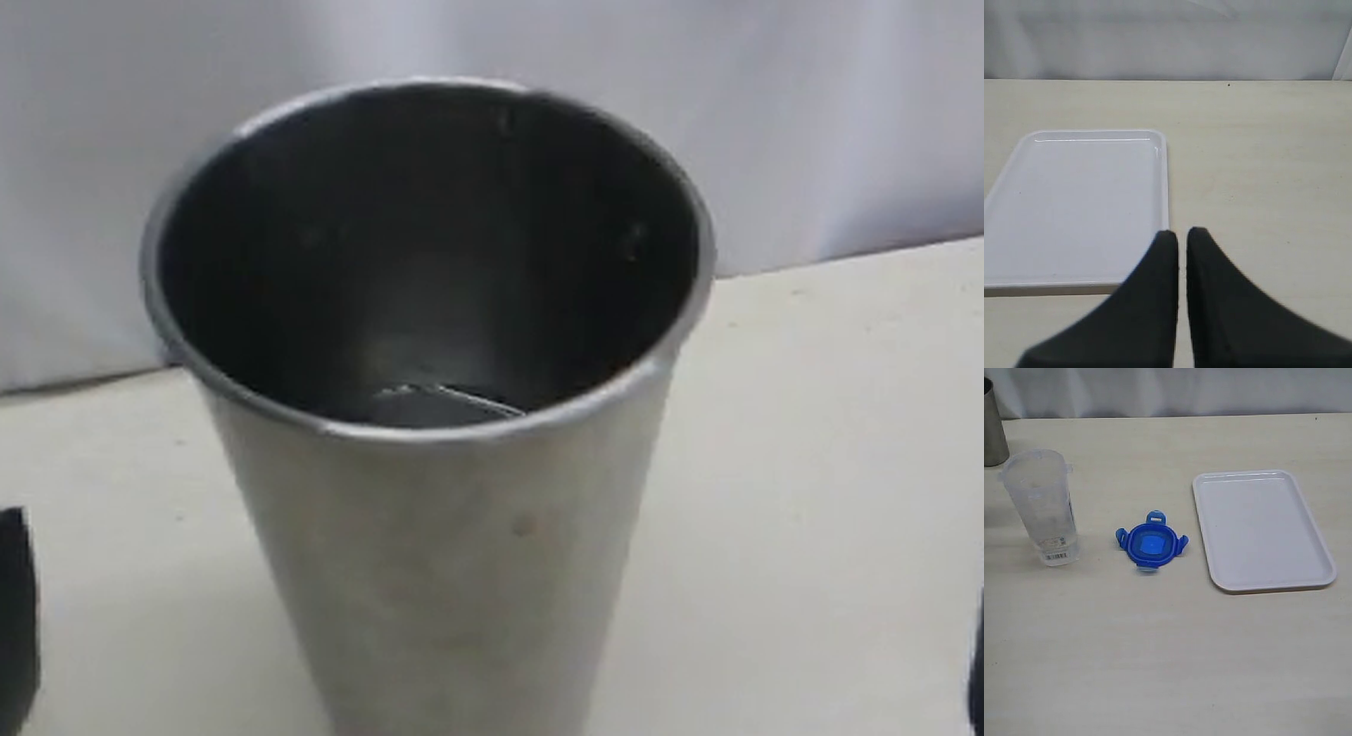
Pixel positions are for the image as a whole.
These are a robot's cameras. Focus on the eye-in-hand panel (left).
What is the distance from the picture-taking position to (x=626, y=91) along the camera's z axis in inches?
13.69

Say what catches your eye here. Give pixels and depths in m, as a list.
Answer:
- grey metal cup (430,442): 0.160 m

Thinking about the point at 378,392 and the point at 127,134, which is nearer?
the point at 378,392

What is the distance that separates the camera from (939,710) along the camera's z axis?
289 millimetres

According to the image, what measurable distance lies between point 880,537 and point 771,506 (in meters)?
0.031

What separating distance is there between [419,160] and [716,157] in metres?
0.182

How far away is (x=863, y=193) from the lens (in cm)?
40.0

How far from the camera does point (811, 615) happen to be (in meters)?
0.309

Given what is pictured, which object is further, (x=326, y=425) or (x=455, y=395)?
(x=455, y=395)

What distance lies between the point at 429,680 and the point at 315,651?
0.027 m

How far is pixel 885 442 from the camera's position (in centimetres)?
35.2

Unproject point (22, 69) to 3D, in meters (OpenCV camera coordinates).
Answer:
(-0.115, -0.073, 0.290)

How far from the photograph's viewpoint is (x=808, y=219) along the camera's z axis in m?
0.402

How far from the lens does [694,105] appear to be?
1.171 feet

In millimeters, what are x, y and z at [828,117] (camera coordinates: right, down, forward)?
(108, -80, 372)

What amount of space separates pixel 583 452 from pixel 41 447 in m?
0.233

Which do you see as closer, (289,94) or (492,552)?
(492,552)

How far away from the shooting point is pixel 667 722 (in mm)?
288
